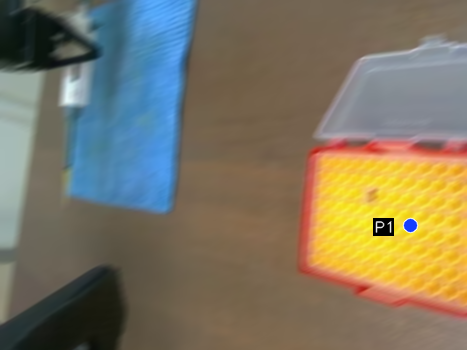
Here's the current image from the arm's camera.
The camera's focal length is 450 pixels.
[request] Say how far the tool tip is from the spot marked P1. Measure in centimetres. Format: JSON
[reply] {"result_cm": 16.2}
